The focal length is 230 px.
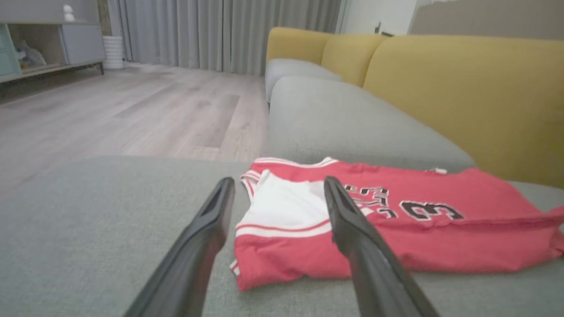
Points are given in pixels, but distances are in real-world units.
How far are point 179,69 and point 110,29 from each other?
0.85 metres

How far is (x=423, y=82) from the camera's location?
97.7 cm

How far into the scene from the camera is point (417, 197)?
32.6 cm

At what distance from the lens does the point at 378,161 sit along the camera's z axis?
22.32 inches

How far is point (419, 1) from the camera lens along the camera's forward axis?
4.994 ft

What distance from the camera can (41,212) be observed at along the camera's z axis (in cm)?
22.9

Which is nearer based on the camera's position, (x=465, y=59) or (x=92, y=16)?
(x=465, y=59)

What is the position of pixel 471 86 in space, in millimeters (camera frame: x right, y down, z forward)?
(624, -237, 748)

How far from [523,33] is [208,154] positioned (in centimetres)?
142.7

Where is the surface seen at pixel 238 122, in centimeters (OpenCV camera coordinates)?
(-30.5, -24.8, 158.5)

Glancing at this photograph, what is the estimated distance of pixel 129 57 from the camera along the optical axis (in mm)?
3182

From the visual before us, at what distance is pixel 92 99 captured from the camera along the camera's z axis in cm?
161.6

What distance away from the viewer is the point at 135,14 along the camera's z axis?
2972mm

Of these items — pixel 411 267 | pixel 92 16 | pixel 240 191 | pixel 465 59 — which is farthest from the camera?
pixel 92 16

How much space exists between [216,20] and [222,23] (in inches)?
2.84

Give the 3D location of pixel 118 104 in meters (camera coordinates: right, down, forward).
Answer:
(-1.180, -0.394, 1.605)

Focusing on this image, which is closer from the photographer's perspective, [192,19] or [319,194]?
[319,194]

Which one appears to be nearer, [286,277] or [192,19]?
[286,277]

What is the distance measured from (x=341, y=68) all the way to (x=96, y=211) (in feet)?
6.56

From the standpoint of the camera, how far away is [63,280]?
0.16 meters

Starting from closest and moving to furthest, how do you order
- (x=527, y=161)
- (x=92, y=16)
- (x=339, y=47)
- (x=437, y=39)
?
(x=527, y=161), (x=437, y=39), (x=339, y=47), (x=92, y=16)

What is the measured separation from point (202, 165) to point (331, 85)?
103.6 centimetres

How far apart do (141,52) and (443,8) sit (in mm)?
3527
